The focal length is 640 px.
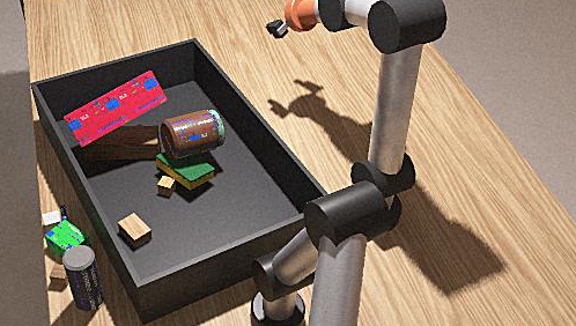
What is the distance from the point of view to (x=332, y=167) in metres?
1.434

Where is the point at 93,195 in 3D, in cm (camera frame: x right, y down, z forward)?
(-36.0, 6.1, 115.4)

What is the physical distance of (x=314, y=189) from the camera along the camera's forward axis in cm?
123.3

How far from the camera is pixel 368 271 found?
48.76 inches

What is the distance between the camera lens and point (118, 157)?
1.383 m

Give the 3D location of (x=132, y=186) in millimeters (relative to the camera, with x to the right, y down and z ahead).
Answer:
(-332, 50, 1335)

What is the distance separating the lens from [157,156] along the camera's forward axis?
1332mm

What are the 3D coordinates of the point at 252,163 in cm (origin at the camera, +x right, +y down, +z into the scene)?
(-8.0, 0.1, 141.6)

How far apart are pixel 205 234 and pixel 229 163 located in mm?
207

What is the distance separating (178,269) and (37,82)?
0.597 m

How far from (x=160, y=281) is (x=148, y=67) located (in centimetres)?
63.4

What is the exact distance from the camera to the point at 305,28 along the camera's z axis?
1.374 meters

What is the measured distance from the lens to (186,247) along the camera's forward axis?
123.4 cm

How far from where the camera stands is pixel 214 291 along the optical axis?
1.165m

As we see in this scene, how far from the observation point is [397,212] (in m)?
1.308
